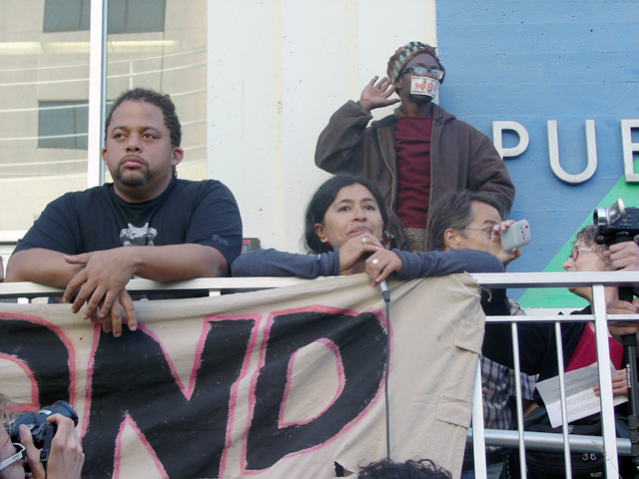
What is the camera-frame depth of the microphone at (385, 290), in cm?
288.8
